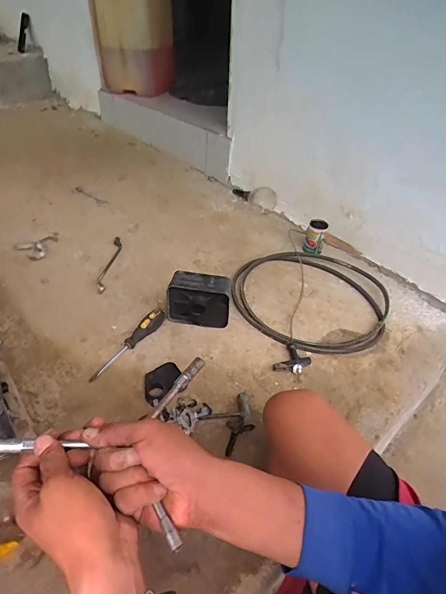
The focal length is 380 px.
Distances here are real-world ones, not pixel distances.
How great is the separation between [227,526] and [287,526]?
0.052 metres

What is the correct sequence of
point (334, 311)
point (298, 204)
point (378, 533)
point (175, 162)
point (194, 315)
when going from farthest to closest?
1. point (175, 162)
2. point (298, 204)
3. point (334, 311)
4. point (194, 315)
5. point (378, 533)

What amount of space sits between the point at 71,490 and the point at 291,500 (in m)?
0.186

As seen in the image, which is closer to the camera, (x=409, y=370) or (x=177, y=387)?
(x=177, y=387)

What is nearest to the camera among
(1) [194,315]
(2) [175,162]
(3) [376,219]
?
(1) [194,315]

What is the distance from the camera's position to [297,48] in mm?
933

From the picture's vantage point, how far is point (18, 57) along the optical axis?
189.4 centimetres

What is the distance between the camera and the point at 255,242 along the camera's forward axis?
1.139 meters

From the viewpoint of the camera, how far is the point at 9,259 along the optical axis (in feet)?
3.099

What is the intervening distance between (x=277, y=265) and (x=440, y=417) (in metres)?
0.596

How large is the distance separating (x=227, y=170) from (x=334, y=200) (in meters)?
0.430

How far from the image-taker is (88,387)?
70.6cm

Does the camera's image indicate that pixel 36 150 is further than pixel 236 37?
Yes

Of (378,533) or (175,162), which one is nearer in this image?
(378,533)

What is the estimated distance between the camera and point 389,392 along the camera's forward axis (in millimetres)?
769

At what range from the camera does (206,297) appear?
798 mm

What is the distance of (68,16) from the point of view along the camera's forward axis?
165.3 cm

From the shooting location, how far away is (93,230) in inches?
42.10

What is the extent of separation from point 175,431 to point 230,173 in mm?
1112

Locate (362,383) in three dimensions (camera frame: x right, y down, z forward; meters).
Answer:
(0.282, 0.175, 0.770)

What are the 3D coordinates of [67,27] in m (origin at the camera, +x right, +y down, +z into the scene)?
(-0.693, -1.201, 1.700)

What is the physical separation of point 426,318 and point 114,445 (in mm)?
868

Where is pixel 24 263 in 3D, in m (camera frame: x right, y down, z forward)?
(-0.488, -0.083, 0.939)
